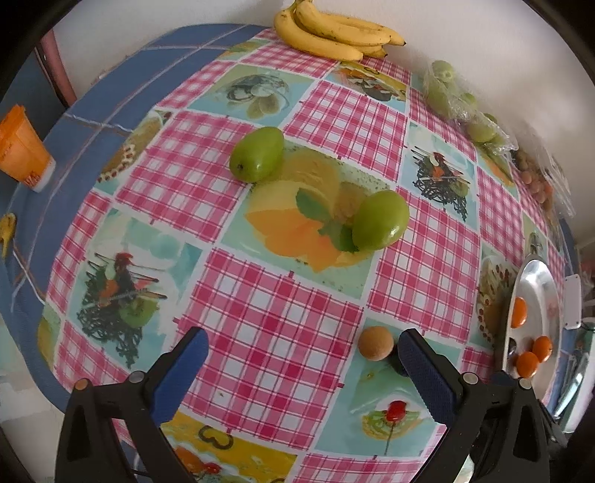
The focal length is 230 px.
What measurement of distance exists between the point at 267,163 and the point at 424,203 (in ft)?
0.514

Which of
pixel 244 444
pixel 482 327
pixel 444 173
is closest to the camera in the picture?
pixel 244 444

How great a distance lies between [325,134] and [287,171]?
65 mm

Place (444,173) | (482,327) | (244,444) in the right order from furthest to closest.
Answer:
1. (444,173)
2. (482,327)
3. (244,444)

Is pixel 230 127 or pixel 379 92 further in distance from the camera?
pixel 379 92

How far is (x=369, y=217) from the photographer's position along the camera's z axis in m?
0.157

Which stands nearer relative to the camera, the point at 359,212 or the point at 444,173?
the point at 359,212

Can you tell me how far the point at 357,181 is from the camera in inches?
7.69

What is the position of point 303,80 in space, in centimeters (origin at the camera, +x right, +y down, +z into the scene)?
(0.2, -23.1, 22.4)

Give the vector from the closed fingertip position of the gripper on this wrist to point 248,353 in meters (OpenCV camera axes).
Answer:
(-0.037, 0.029, 0.017)

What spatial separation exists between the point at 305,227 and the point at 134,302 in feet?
0.493

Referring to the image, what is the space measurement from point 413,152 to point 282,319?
0.227 metres

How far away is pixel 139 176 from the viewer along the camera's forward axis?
0.167 meters

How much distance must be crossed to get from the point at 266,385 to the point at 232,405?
0.101ft

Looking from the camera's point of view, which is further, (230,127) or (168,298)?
(230,127)

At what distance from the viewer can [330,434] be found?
0.138 meters

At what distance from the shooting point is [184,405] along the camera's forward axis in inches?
5.06

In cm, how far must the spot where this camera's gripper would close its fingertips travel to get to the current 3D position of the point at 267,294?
4.0

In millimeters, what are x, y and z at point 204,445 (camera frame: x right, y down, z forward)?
(-75, 142, 121)

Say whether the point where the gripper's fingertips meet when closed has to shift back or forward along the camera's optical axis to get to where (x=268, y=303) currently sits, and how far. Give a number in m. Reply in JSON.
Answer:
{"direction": "forward", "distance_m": 0.029}

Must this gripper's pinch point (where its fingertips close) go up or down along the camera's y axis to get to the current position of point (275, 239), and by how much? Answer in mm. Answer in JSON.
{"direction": "up", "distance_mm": 52}

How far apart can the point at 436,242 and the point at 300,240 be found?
0.434 ft

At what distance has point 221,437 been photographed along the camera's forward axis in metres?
0.126

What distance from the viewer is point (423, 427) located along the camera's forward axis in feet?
0.482

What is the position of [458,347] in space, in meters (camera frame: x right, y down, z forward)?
(0.152, 0.084, 0.172)

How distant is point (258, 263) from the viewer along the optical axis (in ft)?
0.541

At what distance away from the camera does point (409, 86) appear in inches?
10.64
